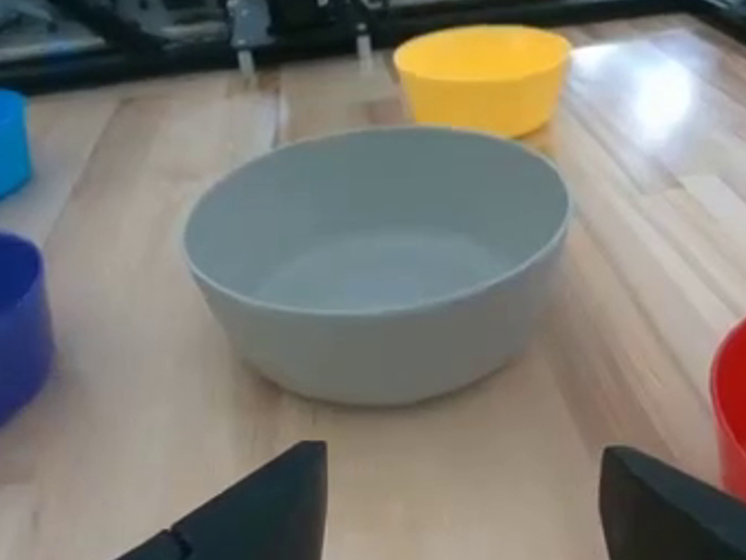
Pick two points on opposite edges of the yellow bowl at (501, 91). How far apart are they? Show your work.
True size ~ 11.5 cm
Edges: (396, 63), (560, 88)
Apparent size = sqrt((560 - 396)**2 + (88 - 63)**2) = 166 px
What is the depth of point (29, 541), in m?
0.258
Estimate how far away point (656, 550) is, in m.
0.087
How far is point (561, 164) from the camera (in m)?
0.446
